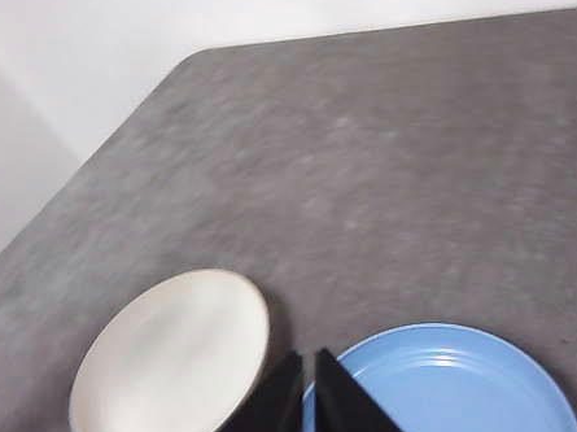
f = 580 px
Quick one: is the blue plate at (x=458, y=427) leftward of the tool tip? Return a boolean. false
Am I supposed to move up or down in my camera frame to point at the blue plate at (x=458, y=427)? down
depth of the blue plate at (x=458, y=427) 15.8 inches
